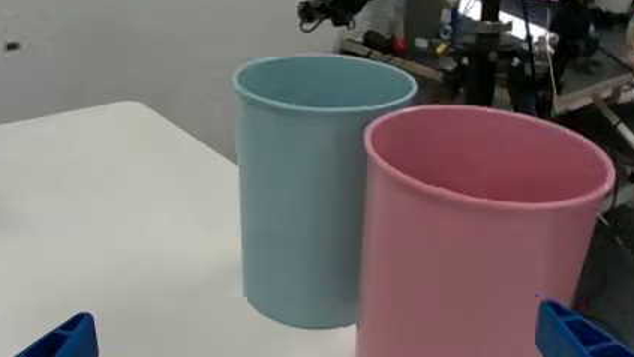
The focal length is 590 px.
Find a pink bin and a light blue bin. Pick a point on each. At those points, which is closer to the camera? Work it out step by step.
Pink bin: pixel (475, 282), depth: about 35.1 cm
Light blue bin: pixel (315, 206), depth: about 49.4 cm
Depths: 35.1 < 49.4
Closer to the camera: pink bin
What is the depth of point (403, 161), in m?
0.472
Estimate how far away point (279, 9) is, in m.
1.869
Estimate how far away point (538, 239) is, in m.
0.336
